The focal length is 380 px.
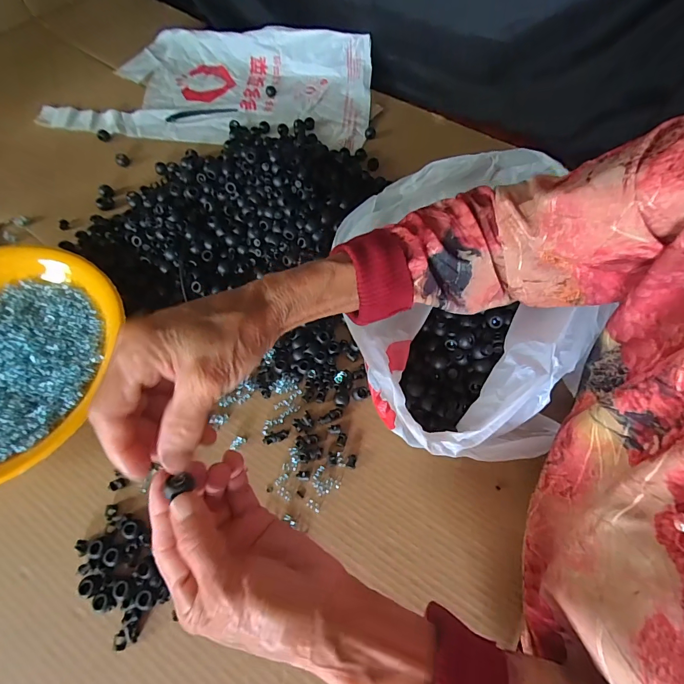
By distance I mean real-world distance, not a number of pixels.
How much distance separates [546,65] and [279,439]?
1.832 feet

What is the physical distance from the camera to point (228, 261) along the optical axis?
0.432m

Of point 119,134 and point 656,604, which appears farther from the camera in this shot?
point 119,134

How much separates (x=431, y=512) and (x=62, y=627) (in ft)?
0.983

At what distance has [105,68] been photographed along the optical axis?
2.012 feet

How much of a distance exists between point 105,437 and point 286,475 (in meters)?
0.183

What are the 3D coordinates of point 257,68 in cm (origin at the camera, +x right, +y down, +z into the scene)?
(-13.7, -44.0, 61.8)

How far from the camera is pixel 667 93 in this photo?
0.430 metres

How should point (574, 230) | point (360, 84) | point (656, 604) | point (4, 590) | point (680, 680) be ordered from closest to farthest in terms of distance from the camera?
point (680, 680)
point (656, 604)
point (574, 230)
point (4, 590)
point (360, 84)

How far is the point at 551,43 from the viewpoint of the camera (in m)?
0.470

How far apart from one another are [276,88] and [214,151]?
169 mm

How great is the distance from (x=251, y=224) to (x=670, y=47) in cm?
48.6

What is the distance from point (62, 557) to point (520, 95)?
72.3 cm

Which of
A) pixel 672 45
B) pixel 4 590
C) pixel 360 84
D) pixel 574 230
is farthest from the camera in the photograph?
pixel 360 84

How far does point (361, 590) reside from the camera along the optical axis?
0.228 m

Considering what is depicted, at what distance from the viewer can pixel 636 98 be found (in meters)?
0.450

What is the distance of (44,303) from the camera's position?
390 millimetres

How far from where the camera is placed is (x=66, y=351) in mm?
366

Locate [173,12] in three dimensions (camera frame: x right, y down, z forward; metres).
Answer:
(-0.306, -0.597, 0.694)

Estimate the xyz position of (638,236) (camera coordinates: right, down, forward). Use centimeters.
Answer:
(17.2, -6.1, 22.3)

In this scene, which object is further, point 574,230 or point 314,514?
point 314,514

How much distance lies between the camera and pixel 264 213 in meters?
0.436

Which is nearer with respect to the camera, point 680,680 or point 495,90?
point 680,680
